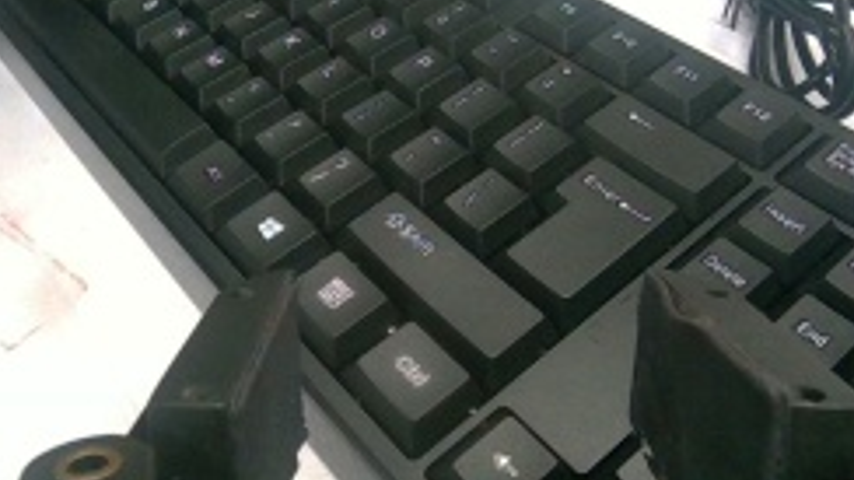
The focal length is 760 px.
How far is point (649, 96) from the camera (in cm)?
17.9
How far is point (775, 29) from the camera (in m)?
0.21
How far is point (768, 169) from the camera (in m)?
0.16
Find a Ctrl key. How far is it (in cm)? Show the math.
Position in the image: (411, 383)
Endpoints: (375, 351), (449, 425)
Size in pixels = sqrt((449 - 375)^2 + (425 - 351)^2) = 105 px
Actual size: about 2.0 cm
Distance = focal length * actual size / size in pixels = 760 * 2.0 / 105 = 14.5 cm
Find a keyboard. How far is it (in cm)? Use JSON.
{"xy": [393, 120], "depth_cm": 17.9}
